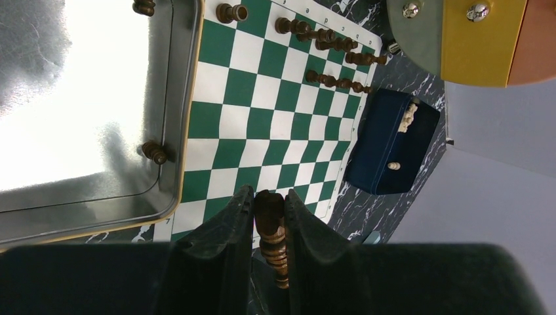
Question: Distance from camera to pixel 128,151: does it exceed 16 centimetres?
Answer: yep

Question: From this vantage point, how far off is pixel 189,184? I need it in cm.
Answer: 30.2 centimetres

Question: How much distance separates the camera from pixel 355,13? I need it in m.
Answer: 0.384 metres

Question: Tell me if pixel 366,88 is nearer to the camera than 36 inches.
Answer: yep

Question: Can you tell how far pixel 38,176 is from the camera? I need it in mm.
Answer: 210 millimetres

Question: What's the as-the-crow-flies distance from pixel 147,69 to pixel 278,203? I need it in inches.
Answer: 6.7 inches

